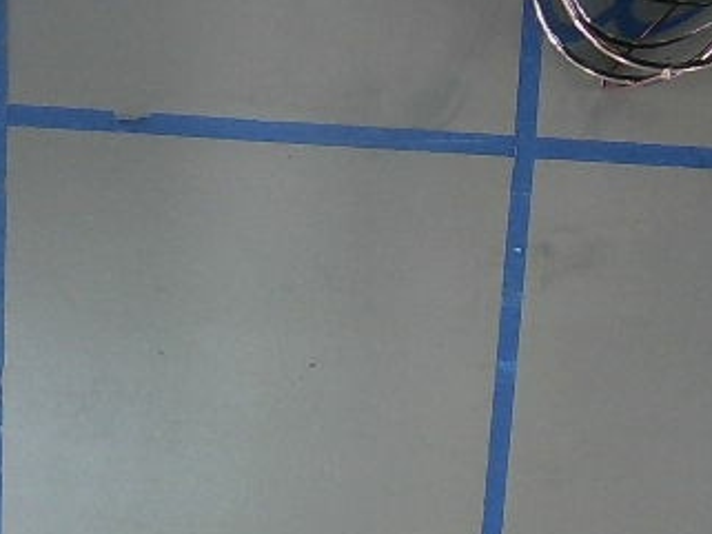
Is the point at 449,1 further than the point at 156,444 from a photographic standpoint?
No

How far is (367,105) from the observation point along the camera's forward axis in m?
0.474

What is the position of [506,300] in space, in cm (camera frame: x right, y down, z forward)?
(7.1, 1.6, 48.0)

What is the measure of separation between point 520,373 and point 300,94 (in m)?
0.166

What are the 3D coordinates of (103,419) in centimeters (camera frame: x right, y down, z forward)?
(-12.1, 7.4, 50.1)

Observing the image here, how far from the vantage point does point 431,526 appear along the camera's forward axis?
495 millimetres

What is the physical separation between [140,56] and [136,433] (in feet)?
0.584

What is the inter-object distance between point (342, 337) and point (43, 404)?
14.8 centimetres

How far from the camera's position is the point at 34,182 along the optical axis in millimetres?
489

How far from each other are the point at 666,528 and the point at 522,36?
245 millimetres

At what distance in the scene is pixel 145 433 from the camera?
500mm

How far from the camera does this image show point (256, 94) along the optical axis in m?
0.477

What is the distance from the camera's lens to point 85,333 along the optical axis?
49.6 centimetres

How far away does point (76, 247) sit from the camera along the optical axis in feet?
1.613

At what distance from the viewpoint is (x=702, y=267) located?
0.471 meters

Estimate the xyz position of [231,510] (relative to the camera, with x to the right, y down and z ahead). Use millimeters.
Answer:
(-60, 119, 501)

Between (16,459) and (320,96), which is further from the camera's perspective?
(16,459)

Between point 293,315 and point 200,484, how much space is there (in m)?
0.095

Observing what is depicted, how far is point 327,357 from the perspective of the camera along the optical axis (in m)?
0.489
